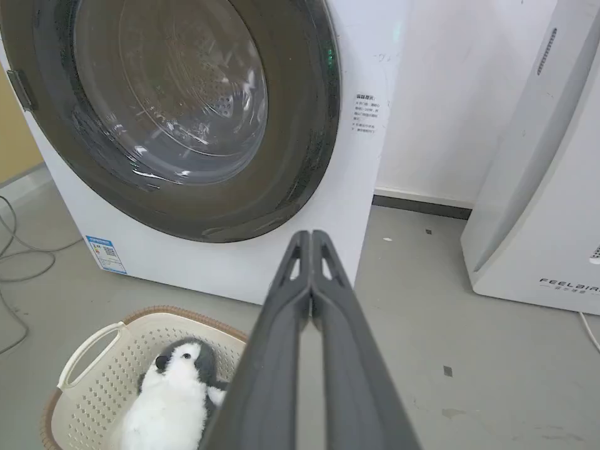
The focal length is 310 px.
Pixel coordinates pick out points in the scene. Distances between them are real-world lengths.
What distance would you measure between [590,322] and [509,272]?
249 millimetres

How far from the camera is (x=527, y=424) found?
523mm

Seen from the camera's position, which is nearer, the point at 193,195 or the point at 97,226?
the point at 193,195

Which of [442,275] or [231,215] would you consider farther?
[442,275]

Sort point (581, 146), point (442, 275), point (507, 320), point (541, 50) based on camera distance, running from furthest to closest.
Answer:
point (442, 275), point (507, 320), point (541, 50), point (581, 146)

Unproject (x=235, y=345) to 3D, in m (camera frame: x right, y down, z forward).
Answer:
(-0.103, 0.196, 0.502)

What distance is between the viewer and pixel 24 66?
0.42 metres

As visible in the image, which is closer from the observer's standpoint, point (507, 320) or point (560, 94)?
point (560, 94)

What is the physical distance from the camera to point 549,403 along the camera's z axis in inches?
21.67

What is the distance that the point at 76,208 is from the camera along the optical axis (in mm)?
627

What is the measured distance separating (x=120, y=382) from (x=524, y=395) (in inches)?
28.79

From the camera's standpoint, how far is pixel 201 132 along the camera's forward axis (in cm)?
49.8

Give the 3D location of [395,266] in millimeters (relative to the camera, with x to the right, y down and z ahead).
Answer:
(260, 112, 829)

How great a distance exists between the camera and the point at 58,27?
1.322 feet

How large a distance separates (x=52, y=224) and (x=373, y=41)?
1.06 m

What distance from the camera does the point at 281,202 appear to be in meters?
0.44

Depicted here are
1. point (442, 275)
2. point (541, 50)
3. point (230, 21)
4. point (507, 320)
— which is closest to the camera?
point (230, 21)

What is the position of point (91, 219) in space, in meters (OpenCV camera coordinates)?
(-0.431, -0.011, 0.637)

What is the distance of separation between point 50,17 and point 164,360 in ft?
1.68

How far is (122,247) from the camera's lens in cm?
66.6

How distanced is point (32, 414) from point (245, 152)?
589 mm

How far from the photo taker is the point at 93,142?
49.5 centimetres

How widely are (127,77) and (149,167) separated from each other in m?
0.14
